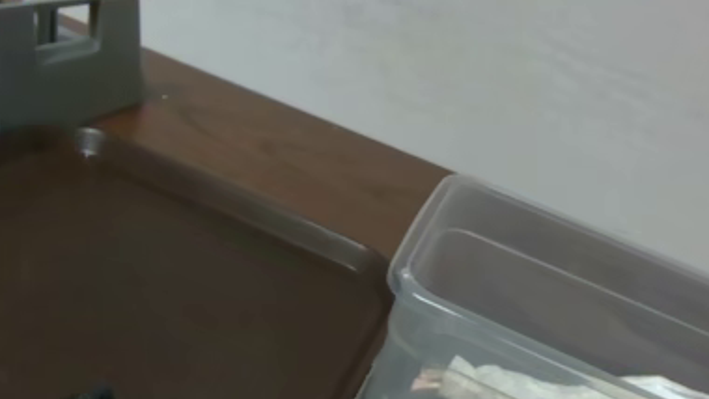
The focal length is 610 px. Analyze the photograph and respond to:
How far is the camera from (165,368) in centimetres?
31.0

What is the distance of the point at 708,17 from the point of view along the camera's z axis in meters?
0.497

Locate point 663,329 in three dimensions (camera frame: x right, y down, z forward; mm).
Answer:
(181, 76, 335)

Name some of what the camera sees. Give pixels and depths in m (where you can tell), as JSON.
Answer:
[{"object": "brown tray", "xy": [64, 297], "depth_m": 0.336}, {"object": "tub", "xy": [437, 250]}]

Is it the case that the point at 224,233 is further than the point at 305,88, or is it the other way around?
the point at 305,88

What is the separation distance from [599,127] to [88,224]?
1.449 ft

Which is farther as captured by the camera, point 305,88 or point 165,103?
point 305,88

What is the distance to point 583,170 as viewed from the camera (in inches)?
22.91

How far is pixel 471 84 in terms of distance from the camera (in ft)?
1.935

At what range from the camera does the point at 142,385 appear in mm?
298

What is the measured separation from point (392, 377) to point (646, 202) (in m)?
0.377

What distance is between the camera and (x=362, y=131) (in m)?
0.648

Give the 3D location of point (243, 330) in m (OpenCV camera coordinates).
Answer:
(-0.062, 0.075, 0.347)

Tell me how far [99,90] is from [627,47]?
0.457 meters

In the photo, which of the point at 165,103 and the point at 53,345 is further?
the point at 165,103

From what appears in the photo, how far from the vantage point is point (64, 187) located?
1.390 feet

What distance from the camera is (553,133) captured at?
579 millimetres

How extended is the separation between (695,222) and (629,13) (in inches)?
8.34
